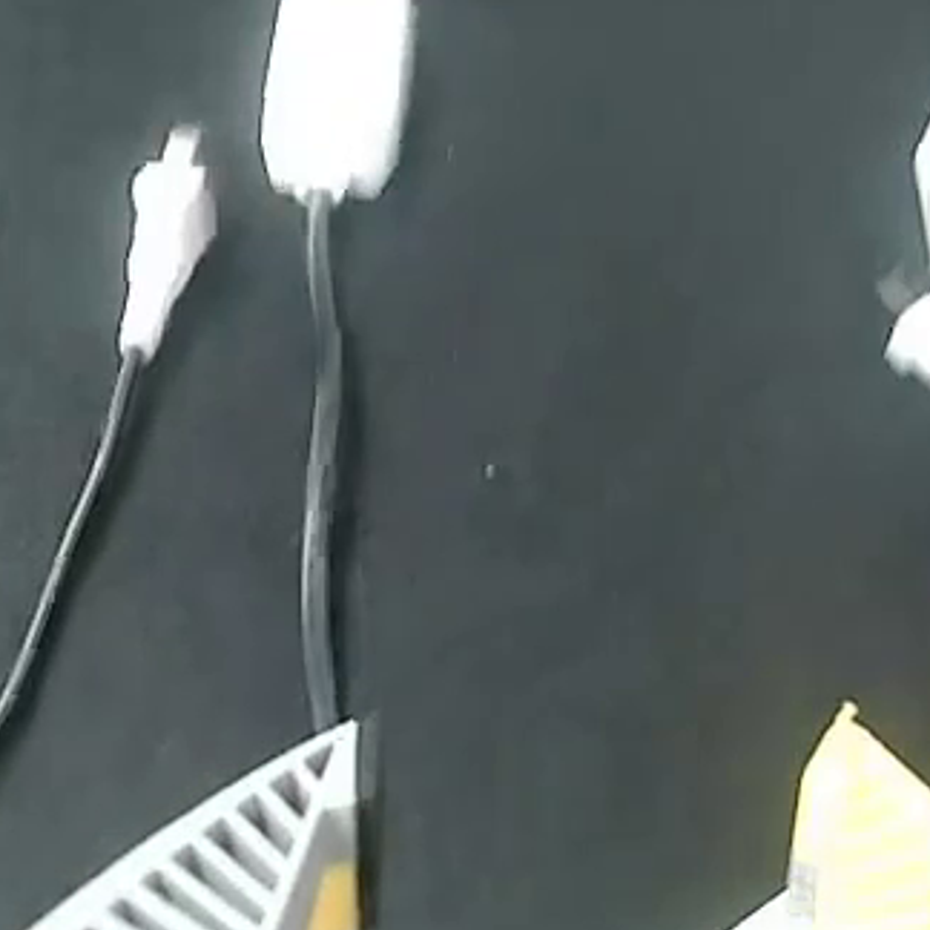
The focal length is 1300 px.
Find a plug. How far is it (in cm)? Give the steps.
Position in the image: (337, 81)
Edges: (265, 79), (405, 91)
Size in pixels = √((405 - 265)² + (91 - 79)²) = 141 px
Real size ≈ 3.3 cm
Depth = focal length · real size / size in pixels = 1300 · 3.3 / 141 = 30.4 cm
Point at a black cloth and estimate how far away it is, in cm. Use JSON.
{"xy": [661, 520], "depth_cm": 26.7}
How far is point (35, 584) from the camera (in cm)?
26.0
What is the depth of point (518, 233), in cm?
30.6
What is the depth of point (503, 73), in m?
0.332
